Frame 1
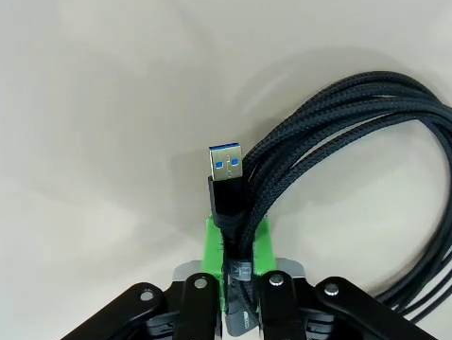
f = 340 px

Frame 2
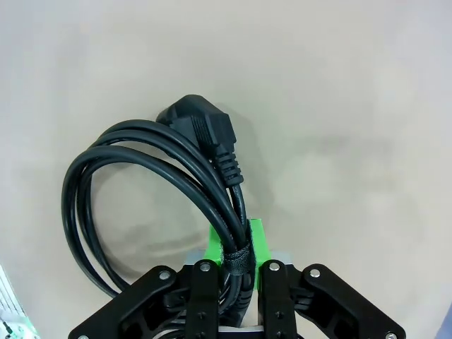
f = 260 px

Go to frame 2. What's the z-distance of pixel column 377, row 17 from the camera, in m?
0.166
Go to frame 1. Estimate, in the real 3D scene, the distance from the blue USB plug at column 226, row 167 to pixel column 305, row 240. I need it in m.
0.065
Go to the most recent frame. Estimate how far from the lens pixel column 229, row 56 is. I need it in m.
0.174
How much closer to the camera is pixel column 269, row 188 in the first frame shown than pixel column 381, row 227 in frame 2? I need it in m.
0.061
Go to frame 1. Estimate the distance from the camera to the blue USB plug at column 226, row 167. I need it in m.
0.129
